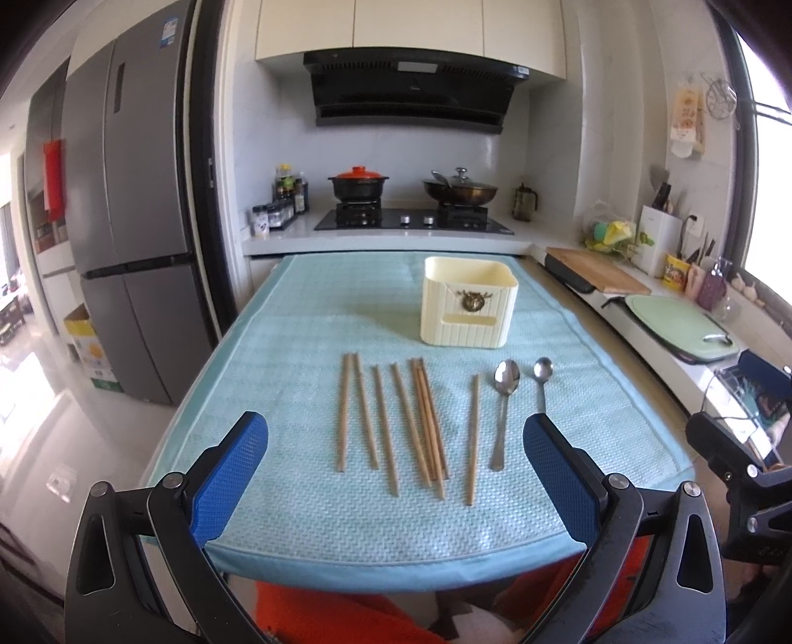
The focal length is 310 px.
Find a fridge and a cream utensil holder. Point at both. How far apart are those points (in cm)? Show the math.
Fridge: pixel (141, 260), depth ~ 87.0 cm
Cream utensil holder: pixel (469, 296), depth ~ 48.5 cm
Difference across the image ~ 112.2 cm
Depth difference = 87.0 - 48.5 = 38.5 cm
Total distance = sqrt(difference across the image**2 + depth difference**2) = sqrt(112.2**2 + 38.5**2) = 118.6 cm
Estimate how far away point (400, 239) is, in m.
0.97
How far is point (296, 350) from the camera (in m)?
0.53
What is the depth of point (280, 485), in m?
0.30
